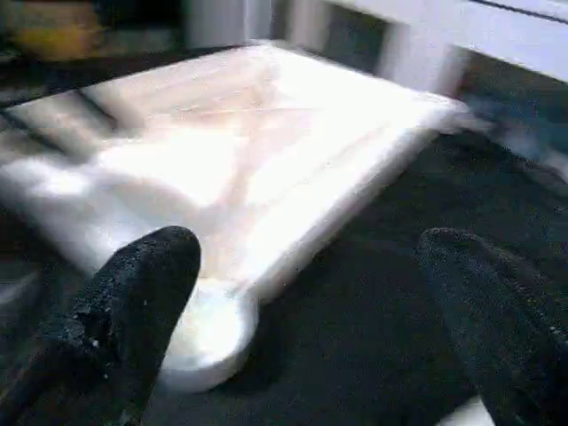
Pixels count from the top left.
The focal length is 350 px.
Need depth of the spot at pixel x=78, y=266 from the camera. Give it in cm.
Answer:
28.9
